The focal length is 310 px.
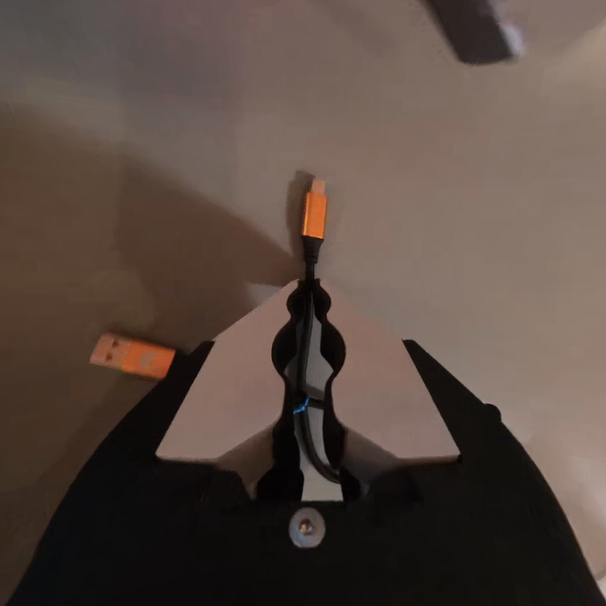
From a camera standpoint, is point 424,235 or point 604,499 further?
point 604,499

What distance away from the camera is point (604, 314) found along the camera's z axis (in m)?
0.208

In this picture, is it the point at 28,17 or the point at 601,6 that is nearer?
the point at 28,17

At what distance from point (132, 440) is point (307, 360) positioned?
98 millimetres

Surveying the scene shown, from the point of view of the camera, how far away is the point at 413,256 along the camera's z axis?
17.1cm

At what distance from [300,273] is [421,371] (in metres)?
0.086

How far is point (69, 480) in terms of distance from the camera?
0.134m

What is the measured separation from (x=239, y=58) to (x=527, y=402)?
0.819 ft

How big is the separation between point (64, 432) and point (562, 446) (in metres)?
0.284

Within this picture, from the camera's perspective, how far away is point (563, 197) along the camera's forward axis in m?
0.196

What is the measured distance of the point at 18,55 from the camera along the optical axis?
12.7 cm

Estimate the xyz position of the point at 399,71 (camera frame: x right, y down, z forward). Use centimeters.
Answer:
(5.1, -12.1, 16.7)

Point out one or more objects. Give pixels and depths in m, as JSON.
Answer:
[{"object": "hub", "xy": [466, 4], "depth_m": 0.086}]

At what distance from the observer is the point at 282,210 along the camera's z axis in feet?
0.504

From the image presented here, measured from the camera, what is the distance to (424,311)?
0.572 ft

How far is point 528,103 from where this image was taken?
0.614 feet

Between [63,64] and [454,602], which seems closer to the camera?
[454,602]

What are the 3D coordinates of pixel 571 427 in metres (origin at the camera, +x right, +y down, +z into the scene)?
(0.180, 0.083, 0.204)
